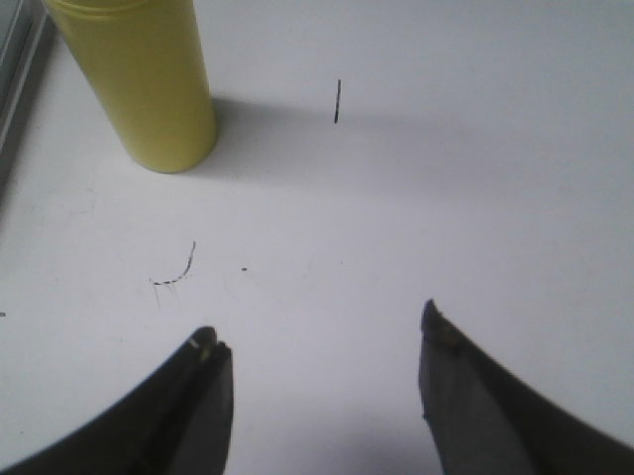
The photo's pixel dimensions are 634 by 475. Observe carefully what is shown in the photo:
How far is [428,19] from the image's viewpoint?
403mm

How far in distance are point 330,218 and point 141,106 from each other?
0.139 metres

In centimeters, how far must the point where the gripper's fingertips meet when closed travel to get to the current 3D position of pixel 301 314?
19.3

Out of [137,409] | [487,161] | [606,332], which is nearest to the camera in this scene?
[137,409]

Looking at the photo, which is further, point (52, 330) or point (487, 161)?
point (487, 161)

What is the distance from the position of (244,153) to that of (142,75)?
4.48 inches

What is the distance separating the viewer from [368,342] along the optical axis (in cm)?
30.4

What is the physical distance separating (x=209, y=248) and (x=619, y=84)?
348 mm

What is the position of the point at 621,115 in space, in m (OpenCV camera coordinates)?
(0.240, -0.087, 0.384)

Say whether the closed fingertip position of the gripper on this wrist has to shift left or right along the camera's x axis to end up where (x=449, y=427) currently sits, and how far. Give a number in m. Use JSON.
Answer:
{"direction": "right", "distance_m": 0.023}

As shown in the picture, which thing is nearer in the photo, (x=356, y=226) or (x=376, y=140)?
(x=356, y=226)

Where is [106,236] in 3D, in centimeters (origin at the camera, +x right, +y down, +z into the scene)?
(-13.3, 0.6, 31.4)

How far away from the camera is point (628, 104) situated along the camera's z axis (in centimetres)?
38.8

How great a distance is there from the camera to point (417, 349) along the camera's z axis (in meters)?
0.305

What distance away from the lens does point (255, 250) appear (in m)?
0.320

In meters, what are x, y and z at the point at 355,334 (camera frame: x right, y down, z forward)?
(0.026, 0.068, 0.305)

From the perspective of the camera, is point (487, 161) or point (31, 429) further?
point (487, 161)

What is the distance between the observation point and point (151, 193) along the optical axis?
0.327 meters

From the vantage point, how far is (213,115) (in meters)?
0.329

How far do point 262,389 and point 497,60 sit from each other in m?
0.308

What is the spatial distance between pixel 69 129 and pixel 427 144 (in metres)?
0.252

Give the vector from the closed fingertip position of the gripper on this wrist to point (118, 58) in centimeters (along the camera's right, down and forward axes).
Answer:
(-9.2, -10.9, 10.9)

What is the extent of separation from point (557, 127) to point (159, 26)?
0.299 metres

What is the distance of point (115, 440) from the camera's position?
6.9 cm

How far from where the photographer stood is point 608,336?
0.317 meters

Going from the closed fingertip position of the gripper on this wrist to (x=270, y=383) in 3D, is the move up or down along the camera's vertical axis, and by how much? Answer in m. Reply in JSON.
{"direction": "down", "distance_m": 0.062}

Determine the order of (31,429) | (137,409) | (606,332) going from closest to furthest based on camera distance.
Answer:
(137,409) → (31,429) → (606,332)
